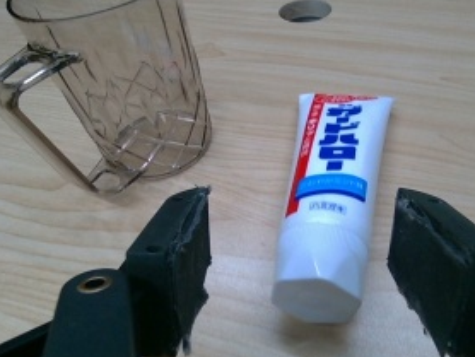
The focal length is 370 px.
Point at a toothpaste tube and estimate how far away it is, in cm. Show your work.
Location: (327, 219)
Edge pixels: (287, 200), (371, 213)
Apparent size = √((371 - 287)² + (213 - 200)²) = 85 px
Real size ≈ 3.7 cm
Depth = focal length × real size / apparent size = 370 × 3.7 / 85 = 16.1 cm
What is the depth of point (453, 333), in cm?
7.5
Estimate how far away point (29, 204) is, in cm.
22.5
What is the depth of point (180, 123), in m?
0.211
